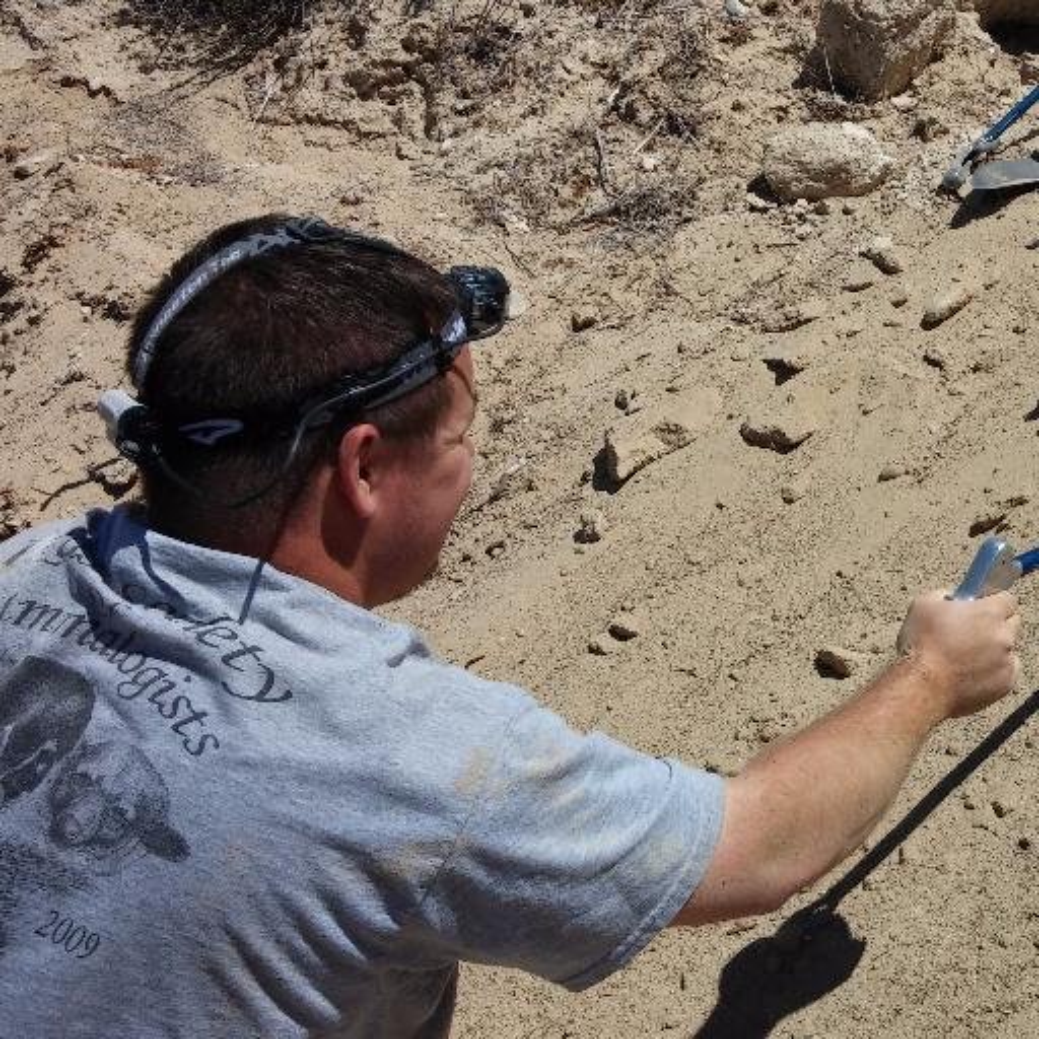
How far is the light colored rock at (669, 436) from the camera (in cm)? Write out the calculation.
Opposite edges: (604, 463), (719, 392)
Actual span ~ 33.7 cm
Span in the image = sqrt((719 - 604)**2 + (463 - 392)**2) = 135 px
Focal length ~ 1540 px
Distance = focal length * actual span / span in the image = 1540 * 33.7 / 135 = 384.4 cm
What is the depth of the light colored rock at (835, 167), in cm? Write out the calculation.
Opposite edges: (762, 163), (893, 159)
Actual span ~ 36.5 cm
Span in the image = sqrt((893 - 762)**2 + (163 - 159)**2) = 131 px
Distance = focal length * actual span / span in the image = 1540 * 36.5 / 131 = 429.1 cm
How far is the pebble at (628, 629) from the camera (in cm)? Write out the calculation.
Opposite edges: (607, 627), (644, 627)
Actual span ~ 8.2 cm
Span in the image = 644 - 607 = 37 px
Distance = focal length * actual span / span in the image = 1540 * 8.2 / 37 = 341.3 cm
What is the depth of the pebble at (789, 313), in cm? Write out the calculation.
Opposite edges: (760, 326), (824, 307)
Actual span ~ 17.2 cm
Span in the image = sqrt((824 - 760)**2 + (326 - 307)**2) = 67 px
Distance = focal length * actual span / span in the image = 1540 * 17.2 / 67 = 395.3 cm
